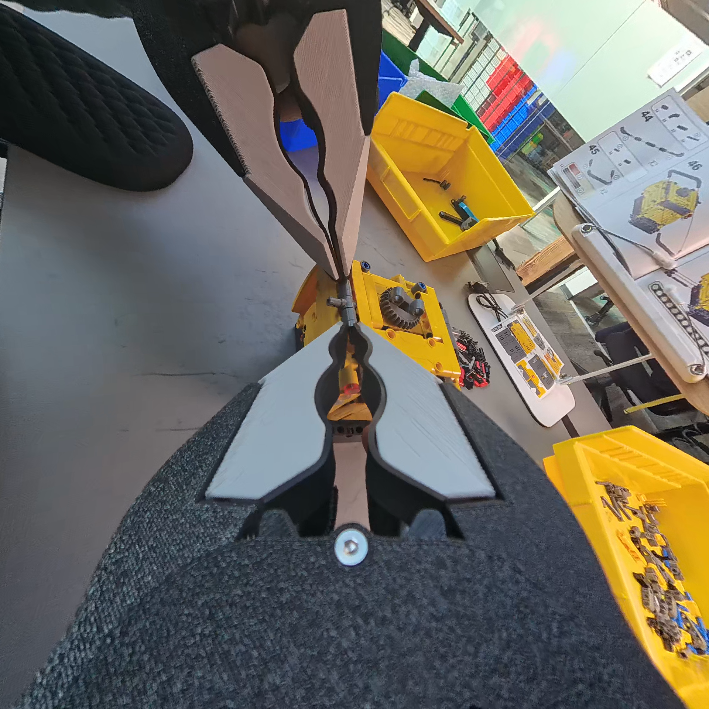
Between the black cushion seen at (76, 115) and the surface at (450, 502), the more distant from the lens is the black cushion seen at (76, 115).
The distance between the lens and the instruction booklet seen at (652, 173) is 33.8 cm.
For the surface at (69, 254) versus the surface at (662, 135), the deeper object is the surface at (662, 135).
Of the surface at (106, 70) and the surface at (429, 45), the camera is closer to the surface at (106, 70).
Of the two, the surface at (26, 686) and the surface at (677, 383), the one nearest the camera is the surface at (26, 686).
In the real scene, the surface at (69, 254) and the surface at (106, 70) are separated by 19.3 cm, point to point.
